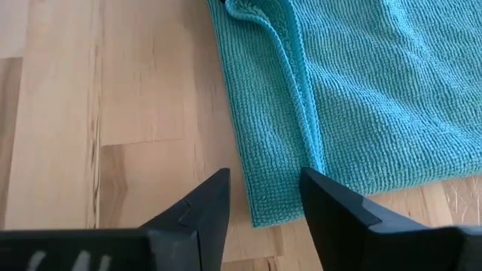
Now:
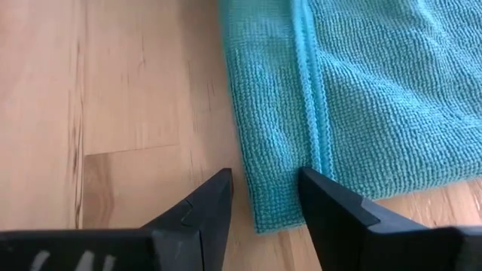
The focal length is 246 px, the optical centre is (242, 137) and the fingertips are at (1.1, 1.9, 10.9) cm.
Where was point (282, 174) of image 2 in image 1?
[274, 173]
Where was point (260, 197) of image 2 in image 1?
[254, 195]
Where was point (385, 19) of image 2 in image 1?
[369, 35]
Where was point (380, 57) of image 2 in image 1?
[366, 69]
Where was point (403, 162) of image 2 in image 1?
[383, 164]
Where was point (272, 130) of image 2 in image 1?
[266, 133]
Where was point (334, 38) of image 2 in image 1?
[323, 52]
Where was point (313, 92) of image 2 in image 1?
[304, 101]
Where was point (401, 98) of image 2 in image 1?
[384, 107]
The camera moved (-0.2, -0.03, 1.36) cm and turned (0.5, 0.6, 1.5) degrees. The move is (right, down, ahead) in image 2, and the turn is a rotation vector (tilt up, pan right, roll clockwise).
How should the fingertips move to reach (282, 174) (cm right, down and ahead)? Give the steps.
Match in image 1: (274, 173)
Lens distortion: small, but the parallax is too slight for a reliable depth
Depth ≈ 10.0 cm
Right of the camera = (x − centre x) × depth ÷ focal length = (282 − 242) × 10.0 ÷ 246 = 1.6 cm
Down from the camera = (y − centre y) × depth ÷ focal length = (174 − 137) × 10.0 ÷ 246 = 1.5 cm
From the fingertips = (right, down, depth) − fingertips = (1.6, 1.5, 10.0) − (1.1, 1.9, 10.9) = (0.5, -0.4, -0.9) cm
Between the fingers? yes
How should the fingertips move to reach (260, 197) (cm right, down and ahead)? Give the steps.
Match in image 1: (254, 195)
Lens distortion: small
Without the rotation = (254, 195) rotated by (-0.5, -0.6, -1.5) degrees = (253, 197)
Parallax in x = 253 − 260 = -7 px, too small to triangulate
Depth ≈ 9.8 cm
Right of the camera = (x − centre x) × depth ÷ focal length = (260 − 242) × 9.8 ÷ 246 = 0.7 cm
Down from the camera = (y − centre y) × depth ÷ focal length = (197 − 137) × 9.8 ÷ 246 = 2.4 cm
From the fingertips = (right, down, depth) − fingertips = (0.7, 2.4, 9.8) − (1.1, 1.9, 10.9) = (-0.4, 0.5, -1.1) cm
Between the fingers? yes
